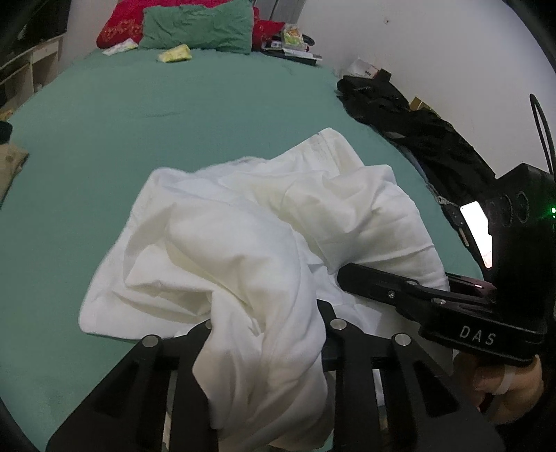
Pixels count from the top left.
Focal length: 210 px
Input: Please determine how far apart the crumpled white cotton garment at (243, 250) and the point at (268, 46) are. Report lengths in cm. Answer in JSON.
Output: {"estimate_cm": 142.1}
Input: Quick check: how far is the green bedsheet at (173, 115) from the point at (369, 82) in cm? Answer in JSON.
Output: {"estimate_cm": 67.8}
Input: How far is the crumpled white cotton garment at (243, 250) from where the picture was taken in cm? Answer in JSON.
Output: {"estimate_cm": 8.9}
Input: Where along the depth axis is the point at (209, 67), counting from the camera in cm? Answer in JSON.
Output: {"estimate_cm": 50.2}
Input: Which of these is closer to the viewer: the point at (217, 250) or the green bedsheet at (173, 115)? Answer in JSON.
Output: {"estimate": "point at (217, 250)"}
